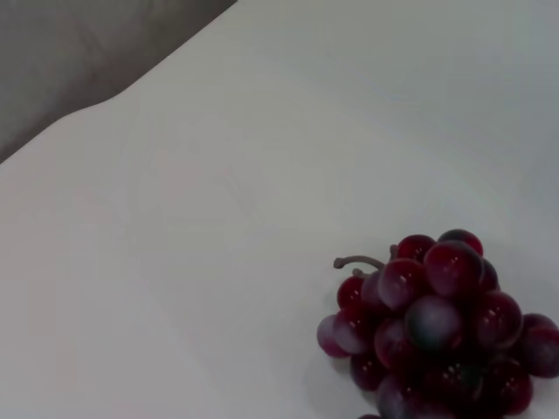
Of the point at (498,30) and the point at (55,161), the lower depth value goes to the point at (498,30).
The camera's distance to the point at (258,147) comes out to 31.6cm.
With the point at (114,374) set to zero depth, the point at (288,92) sits at 7.5cm.
The distance from the camera to the point at (34,98) is 38.9cm.
The estimated depth of the point at (259,44) from the camera is 37.1cm.
